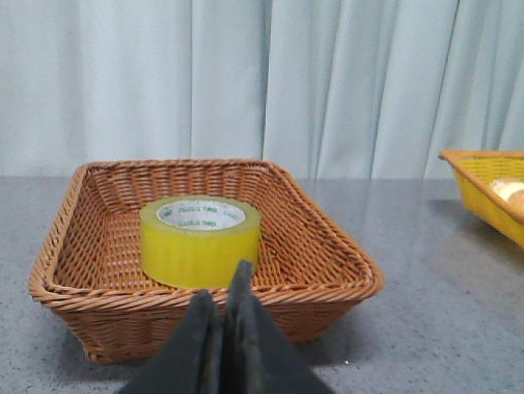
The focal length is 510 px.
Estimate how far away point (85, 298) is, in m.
0.31
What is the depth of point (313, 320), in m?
0.36
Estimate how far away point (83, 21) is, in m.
0.71
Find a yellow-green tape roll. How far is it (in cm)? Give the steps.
Position in the image: (195, 235)
Edge pixels: (141, 241), (257, 241)
Apparent span = 257 - 141 = 116 px
Real span ≈ 10.2 cm
Depth = focal length * real span / apparent span = 510 * 10.2 / 116 = 44.8 cm
